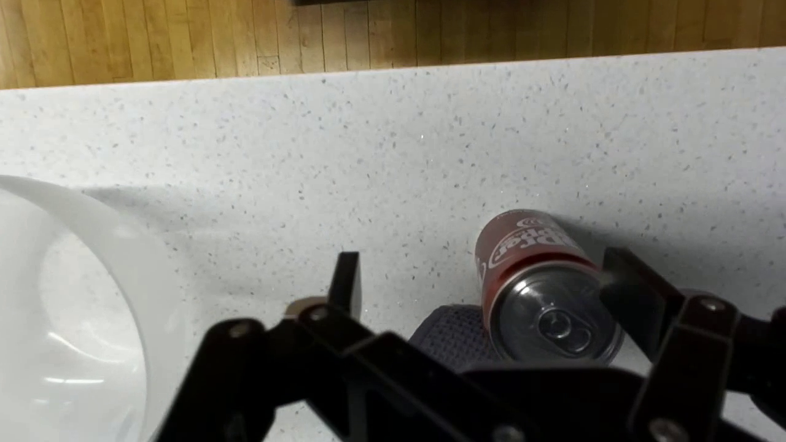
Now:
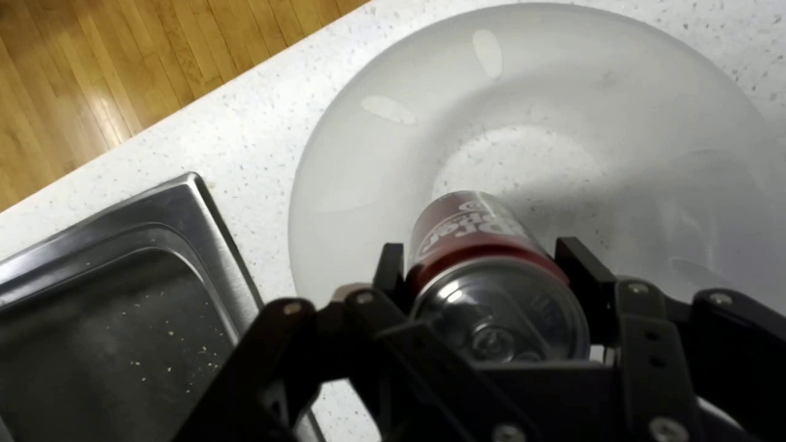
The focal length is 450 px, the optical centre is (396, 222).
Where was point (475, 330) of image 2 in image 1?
moved
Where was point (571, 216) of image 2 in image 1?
hidden
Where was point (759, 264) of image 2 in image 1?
hidden
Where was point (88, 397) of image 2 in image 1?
out of view
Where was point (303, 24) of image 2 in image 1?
out of view
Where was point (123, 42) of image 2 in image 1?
out of view
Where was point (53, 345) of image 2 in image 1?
out of view
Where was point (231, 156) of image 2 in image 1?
out of view
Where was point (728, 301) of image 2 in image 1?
on the gripper
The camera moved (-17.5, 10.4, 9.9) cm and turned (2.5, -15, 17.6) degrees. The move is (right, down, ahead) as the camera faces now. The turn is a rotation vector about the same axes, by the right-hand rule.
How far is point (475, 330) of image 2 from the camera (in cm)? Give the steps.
In image 1: it moved, so can't triangulate
Estimated depth ≈ 13.3 cm
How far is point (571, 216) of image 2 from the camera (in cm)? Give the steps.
In image 1: hidden, so can't triangulate
Estimated depth ≈ 25.7 cm
